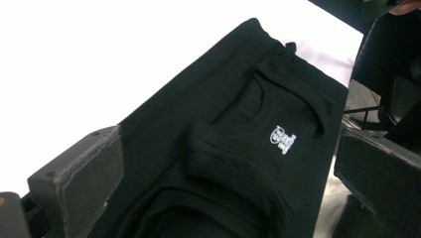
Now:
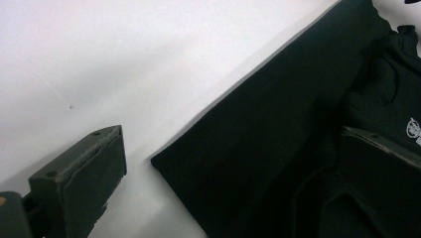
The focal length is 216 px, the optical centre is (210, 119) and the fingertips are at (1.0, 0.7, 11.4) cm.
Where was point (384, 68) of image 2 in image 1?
[249, 90]
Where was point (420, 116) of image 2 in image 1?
[287, 123]
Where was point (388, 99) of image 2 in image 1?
[250, 116]
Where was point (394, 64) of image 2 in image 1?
[261, 84]
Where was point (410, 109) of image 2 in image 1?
[275, 119]
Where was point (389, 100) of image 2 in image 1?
[251, 117]
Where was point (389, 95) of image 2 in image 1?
[251, 113]
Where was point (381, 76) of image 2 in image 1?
[242, 99]
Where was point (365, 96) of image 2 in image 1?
[223, 120]
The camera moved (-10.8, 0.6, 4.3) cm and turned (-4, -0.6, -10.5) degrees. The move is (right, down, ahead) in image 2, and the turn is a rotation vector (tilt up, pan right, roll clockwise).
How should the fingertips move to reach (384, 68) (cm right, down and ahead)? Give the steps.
Same point in image 1: (249, 90)
Lens distortion: small
With the camera's turn undone = (249, 90) rotated by (4, 0.6, 10.5) degrees = (258, 82)
Parallax in x = 258 - 384 = -126 px
Pixels from centre = 258 - 210 = 48 px
Depth = (focal length · move right - pixels from centre · move ahead) / parallax = (216 · (-10.8) - 48 · 4.3) / (-126) = (-2332.8 - 206.4) / (-126) = -2539.2 / (-126) = 20.2 cm
Right of the camera ≈ 16.5 cm
Down from the camera ≈ -4.8 cm
Offset = (right, down, depth) - fingertips = (16.5, -4.8, 20.2) - (1.0, 0.7, 11.4) = (15.5, -5.5, 8.8) cm
Would the fingertips close on that exact spot? no
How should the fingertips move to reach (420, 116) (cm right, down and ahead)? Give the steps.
Same point in image 1: (287, 123)
Lens distortion: small
With the camera's turn undone = (287, 123) rotated by (4, 0.6, 10.5) degrees = (289, 122)
Parallax in x = 289 - 420 = -131 px
Pixels from centre = 289 - 210 = 79 px
Depth = (focal length · move right - pixels from centre · move ahead) / parallax = (216 · (-10.8) - 79 · 4.3) / (-131) = (-2332.8 - 339.7) / (-131) = -2672.5 / (-131) = 20.4 cm
Right of the camera ≈ 20.0 cm
Down from the camera ≈ -0.3 cm
Offset = (right, down, depth) - fingertips = (20.0, -0.3, 20.4) - (1.0, 0.7, 11.4) = (19.0, -1.0, 9.0) cm
Would the fingertips close on that exact spot? no
